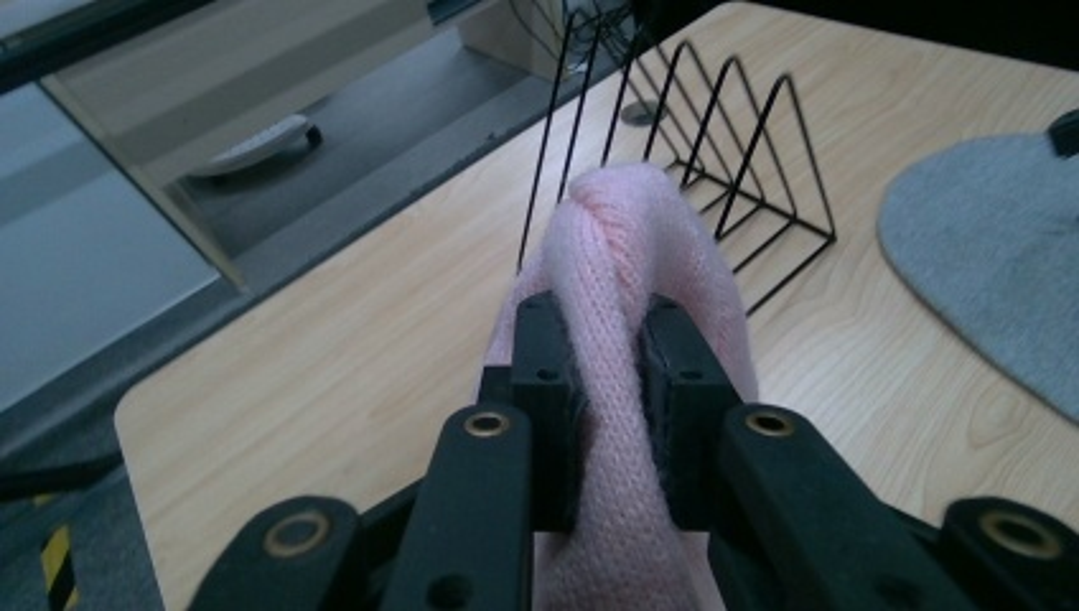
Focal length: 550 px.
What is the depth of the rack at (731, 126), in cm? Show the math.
Actual size ≈ 27.4 cm
Opposite edges: (543, 139), (827, 199)
Apparent size = √((827 - 543)² + (199 - 139)²) = 290 px
Depth = focal length · actual size / apparent size = 550 · 27.4 / 290 = 52.0 cm
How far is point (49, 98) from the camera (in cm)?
101.2
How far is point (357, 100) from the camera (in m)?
1.96
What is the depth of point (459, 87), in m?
1.87
